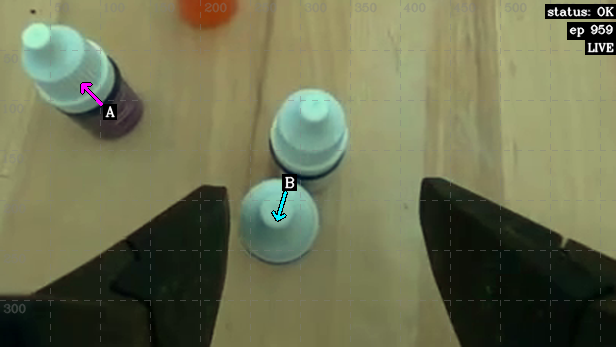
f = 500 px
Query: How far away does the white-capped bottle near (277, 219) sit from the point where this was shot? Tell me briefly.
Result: Roughly 105 mm from the viewpoint.
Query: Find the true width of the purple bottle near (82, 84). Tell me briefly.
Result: It measures about 17 mm.
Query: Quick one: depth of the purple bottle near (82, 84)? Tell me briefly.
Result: Depth: 114 mm.
